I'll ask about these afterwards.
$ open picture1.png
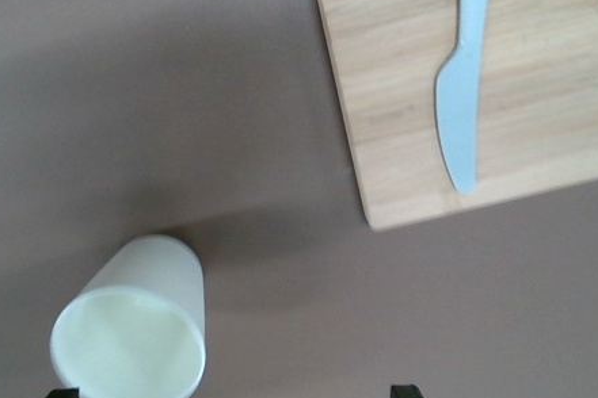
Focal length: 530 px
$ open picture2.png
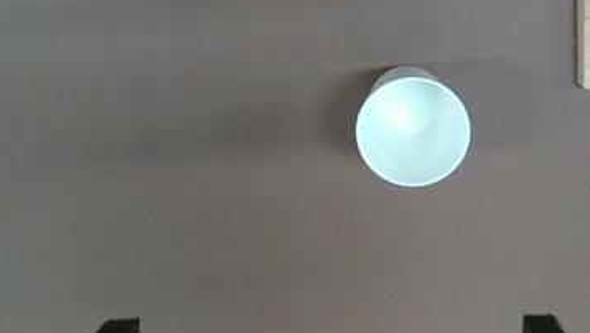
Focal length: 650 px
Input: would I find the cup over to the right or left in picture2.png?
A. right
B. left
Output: A
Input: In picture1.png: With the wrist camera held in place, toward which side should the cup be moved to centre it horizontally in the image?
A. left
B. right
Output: B
